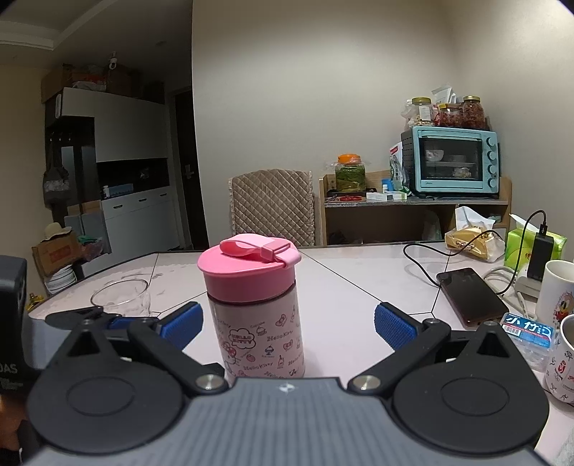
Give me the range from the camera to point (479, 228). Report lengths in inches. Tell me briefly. The depth of point (479, 228) is 19.2 inches.
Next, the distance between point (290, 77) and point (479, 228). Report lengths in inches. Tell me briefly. The Euclidean distance from point (290, 77) to point (479, 228) measures 47.8 inches.
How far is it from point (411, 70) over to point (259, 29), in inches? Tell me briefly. Taking depth into account, point (411, 70) and point (259, 29) are 34.9 inches apart.
